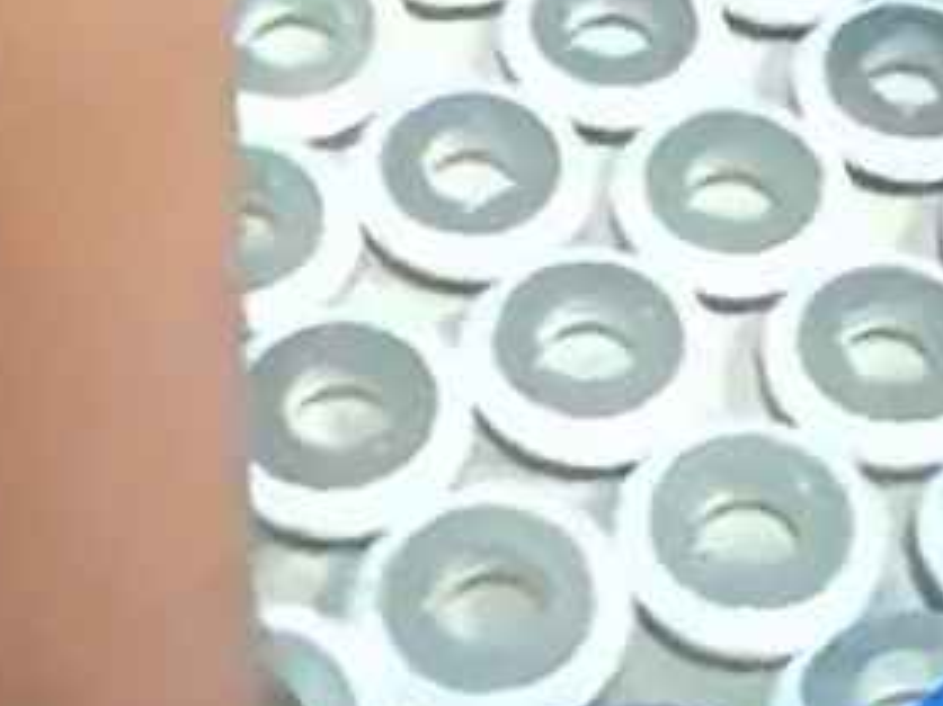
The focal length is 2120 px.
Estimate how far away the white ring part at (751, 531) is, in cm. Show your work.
Edge pixels: (616, 542), (888, 542)
Physical span: about 6.0 cm
Apparent span = 888 - 616 = 272 px
Distance from the camera = focal length * physical span / apparent span = 2120 * 6.0 / 272 = 46.8 cm
